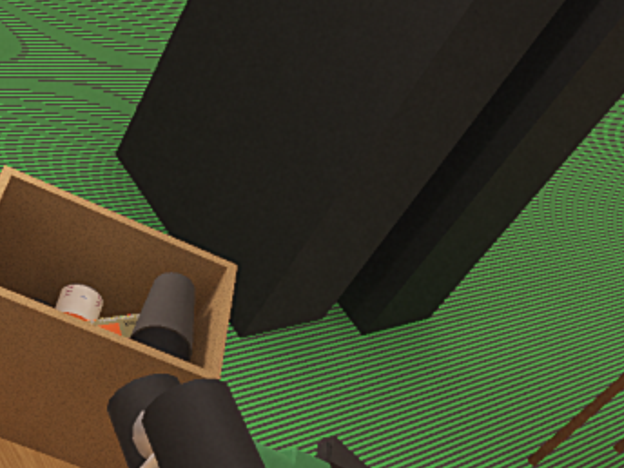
Q1. The cup at 171,314 or pixel 233,407: which one is farther away from the camera?
A1. It would be the cup at 171,314.

Q2. is pixel 37,254 further away than 150 centimeters from cam
Write 1 for yes and 0 for no.
A2. 0

Q3. At what distance from the camera does pixel 258,403 appear?
A3. I'd estimate 237 centimeters.

Q4. distance camera pixel 316,127
A4. About 224 centimeters from the camera.

Q5. Give me the direct distance from the cup at 171,314 to pixel 37,254.
A5. Roughly 21 centimeters in a straight line.

Q6. distance camera pixel 256,401
A6. Its depth is about 237 centimeters.

